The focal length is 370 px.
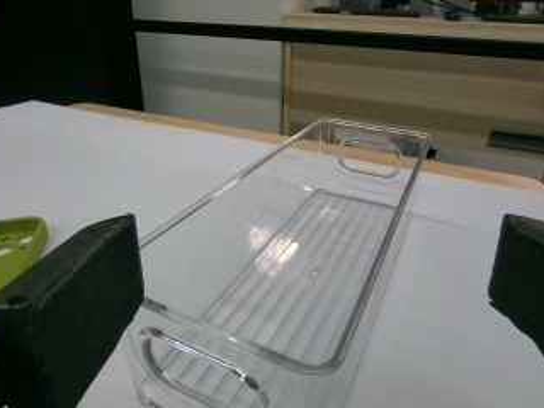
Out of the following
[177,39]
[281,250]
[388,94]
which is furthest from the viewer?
[177,39]

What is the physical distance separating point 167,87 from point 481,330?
5.977ft

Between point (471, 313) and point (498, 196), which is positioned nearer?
point (471, 313)

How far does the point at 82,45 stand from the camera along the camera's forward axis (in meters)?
1.44

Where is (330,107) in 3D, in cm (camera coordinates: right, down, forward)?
(24.4, -39.7, 152.2)

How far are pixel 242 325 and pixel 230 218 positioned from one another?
0.06 m

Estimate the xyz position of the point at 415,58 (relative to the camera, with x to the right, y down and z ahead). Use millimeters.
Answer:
(512, -518, 1294)

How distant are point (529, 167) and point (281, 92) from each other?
38.71 inches

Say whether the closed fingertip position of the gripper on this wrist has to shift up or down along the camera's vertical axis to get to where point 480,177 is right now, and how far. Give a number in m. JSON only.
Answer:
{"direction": "up", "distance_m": 0.039}

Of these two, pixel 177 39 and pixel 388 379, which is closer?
pixel 388 379

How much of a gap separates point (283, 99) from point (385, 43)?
62.0 cm

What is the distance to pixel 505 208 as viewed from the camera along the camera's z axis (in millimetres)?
343

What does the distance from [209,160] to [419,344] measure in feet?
1.02

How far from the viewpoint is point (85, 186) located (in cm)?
37.3

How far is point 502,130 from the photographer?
127.3 cm

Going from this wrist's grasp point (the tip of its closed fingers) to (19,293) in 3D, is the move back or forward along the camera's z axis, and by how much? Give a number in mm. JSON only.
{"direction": "back", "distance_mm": 53}

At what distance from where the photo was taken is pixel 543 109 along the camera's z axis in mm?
1190

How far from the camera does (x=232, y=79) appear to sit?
5.328 ft

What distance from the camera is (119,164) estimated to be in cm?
42.4

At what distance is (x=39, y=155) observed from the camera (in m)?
0.44

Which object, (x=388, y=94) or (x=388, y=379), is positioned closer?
(x=388, y=379)

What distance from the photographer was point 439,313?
0.734 ft

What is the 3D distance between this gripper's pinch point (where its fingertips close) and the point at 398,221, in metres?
0.08

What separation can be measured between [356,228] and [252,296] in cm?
11.6

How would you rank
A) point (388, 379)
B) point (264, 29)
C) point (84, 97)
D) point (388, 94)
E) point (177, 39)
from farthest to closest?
point (177, 39), point (84, 97), point (388, 94), point (264, 29), point (388, 379)

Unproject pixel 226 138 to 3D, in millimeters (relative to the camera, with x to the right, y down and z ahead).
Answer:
(-61, -89, 508)

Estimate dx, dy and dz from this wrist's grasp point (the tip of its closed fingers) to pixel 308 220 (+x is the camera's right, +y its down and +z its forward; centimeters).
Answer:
(2.0, 0.8, 20.7)
